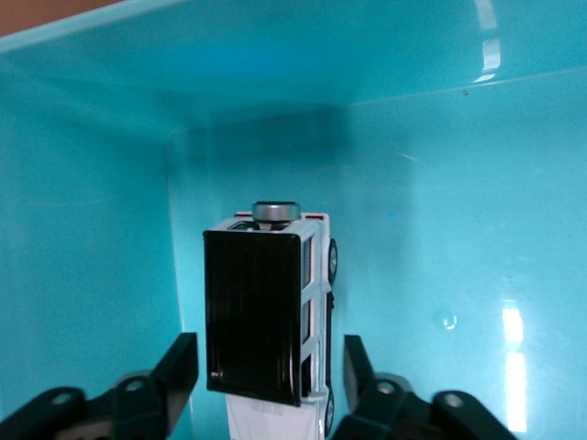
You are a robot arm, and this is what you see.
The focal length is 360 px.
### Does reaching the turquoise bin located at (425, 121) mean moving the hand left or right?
right

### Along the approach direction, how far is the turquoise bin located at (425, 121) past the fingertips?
18 millimetres

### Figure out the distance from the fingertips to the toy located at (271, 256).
58 millimetres

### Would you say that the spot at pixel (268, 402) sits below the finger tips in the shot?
yes

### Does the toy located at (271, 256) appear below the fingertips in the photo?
no

